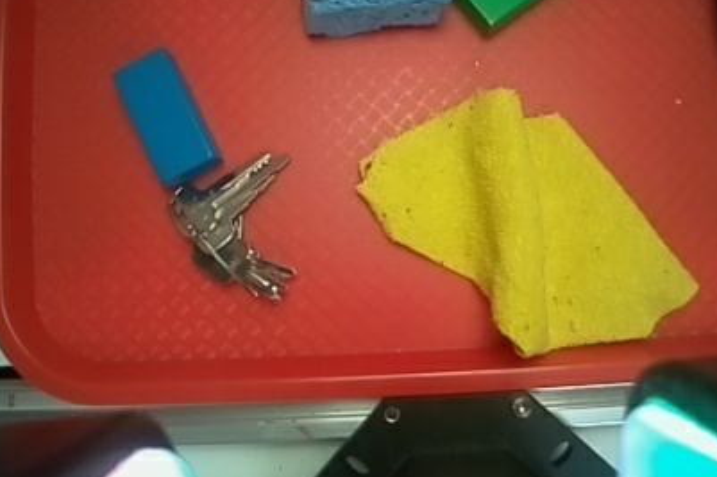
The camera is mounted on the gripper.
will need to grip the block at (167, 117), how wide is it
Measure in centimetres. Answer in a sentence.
The real-world width of the block at (167, 117) is close to 3.2 centimetres.
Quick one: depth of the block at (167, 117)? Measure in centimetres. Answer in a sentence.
The block at (167, 117) has a depth from the camera of 27.6 centimetres.
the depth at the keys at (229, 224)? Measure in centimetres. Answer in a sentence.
Looking through the camera, the keys at (229, 224) is about 27.8 centimetres away.
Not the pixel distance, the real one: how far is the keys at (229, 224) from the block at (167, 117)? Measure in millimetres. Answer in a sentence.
The real-world distance between the keys at (229, 224) and the block at (167, 117) is approximately 59 millimetres.
